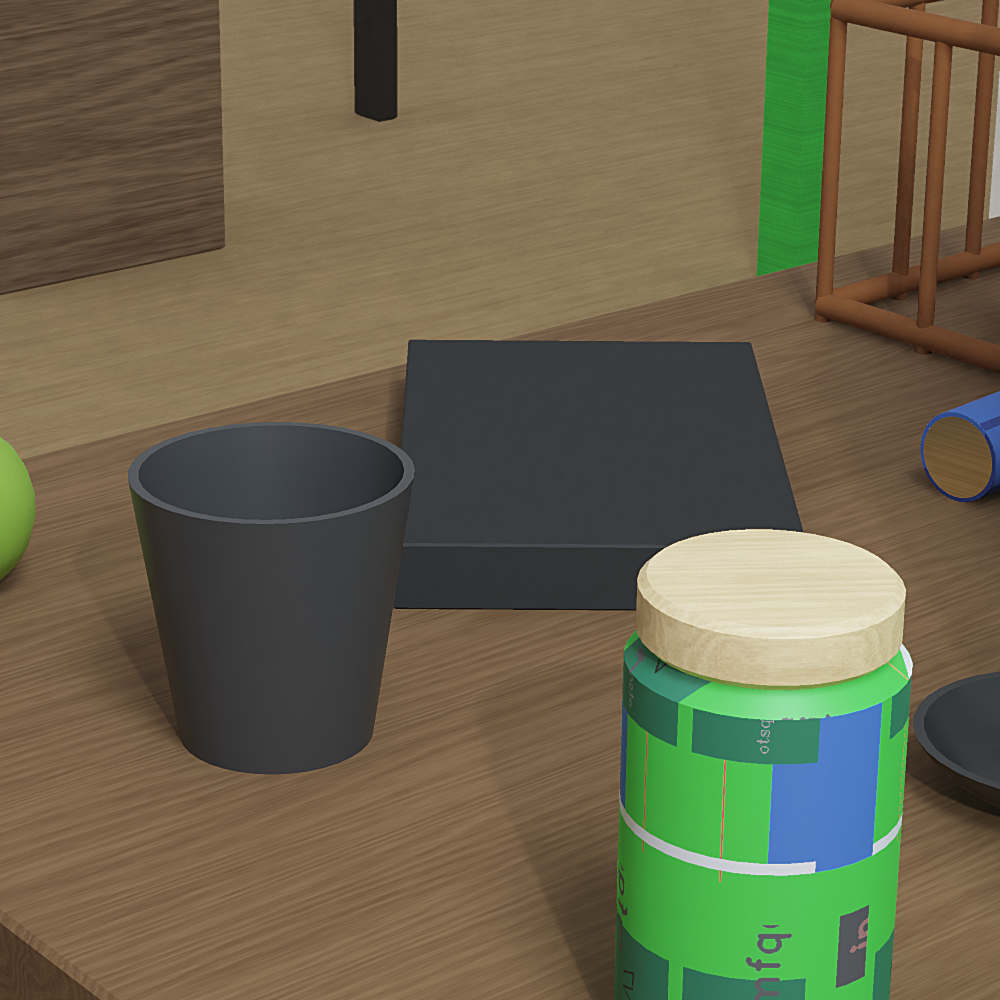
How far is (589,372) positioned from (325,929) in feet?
1.26

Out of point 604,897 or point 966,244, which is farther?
point 966,244

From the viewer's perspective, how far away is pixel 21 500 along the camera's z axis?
921 mm

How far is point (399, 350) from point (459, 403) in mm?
2169

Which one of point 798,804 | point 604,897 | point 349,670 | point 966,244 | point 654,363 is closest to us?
point 798,804

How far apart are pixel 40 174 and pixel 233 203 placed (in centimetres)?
44.0

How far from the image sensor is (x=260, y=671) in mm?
804

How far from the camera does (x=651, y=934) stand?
25.95 inches

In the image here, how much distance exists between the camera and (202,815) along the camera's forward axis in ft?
2.62

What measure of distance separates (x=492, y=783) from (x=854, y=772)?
0.656 ft

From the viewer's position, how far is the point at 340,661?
0.81m

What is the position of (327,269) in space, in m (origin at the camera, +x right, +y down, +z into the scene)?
(-0.209, -0.279, 3.496)

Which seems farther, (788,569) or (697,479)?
(697,479)

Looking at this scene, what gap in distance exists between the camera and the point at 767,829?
63.5cm

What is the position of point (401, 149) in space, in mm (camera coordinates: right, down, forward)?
(-137, -489, 4034)

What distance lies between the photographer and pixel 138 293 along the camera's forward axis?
339.8cm

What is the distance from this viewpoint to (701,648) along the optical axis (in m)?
0.63
